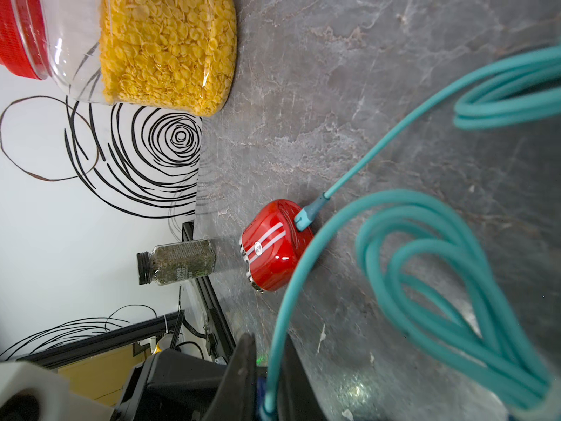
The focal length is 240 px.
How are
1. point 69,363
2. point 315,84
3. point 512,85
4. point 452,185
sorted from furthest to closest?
point 69,363, point 315,84, point 452,185, point 512,85

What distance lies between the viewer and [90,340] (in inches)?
20.81

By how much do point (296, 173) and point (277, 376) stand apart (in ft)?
0.453

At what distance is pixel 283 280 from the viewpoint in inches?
6.91

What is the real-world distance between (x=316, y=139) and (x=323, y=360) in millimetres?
149

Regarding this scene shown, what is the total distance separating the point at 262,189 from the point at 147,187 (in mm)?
321

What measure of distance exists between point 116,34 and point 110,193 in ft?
0.980

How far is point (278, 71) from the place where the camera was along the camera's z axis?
0.647 ft

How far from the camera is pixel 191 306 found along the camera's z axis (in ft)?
1.630

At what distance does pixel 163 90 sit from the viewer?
24.0 centimetres

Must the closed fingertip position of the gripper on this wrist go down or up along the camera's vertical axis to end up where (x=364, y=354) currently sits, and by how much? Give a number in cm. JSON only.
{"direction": "down", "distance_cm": 3.1}

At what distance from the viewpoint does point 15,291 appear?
0.405 metres

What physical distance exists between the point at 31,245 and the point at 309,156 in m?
0.515

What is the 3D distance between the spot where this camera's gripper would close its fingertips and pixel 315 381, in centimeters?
12.1

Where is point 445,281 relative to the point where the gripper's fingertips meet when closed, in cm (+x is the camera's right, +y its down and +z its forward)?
(7.8, -2.1, 1.4)

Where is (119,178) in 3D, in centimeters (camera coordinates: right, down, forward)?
(-29.5, -5.4, 41.0)

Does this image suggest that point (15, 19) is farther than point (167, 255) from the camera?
No

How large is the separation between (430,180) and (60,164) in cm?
49.0

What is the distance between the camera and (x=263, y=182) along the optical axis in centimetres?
23.0

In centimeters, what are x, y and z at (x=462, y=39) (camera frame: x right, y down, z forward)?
(7.2, -6.3, 9.8)

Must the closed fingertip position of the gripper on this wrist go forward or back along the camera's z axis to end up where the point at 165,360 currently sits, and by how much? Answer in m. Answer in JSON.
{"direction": "forward", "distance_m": 0.046}

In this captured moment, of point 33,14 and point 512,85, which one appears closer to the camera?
point 512,85

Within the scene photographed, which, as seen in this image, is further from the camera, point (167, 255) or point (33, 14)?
point (167, 255)

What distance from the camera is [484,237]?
0.097 meters

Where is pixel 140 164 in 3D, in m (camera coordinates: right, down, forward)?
(-0.259, -0.080, 0.417)

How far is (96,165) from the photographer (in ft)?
1.251

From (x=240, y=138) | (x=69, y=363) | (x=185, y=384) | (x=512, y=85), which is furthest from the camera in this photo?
(x=69, y=363)
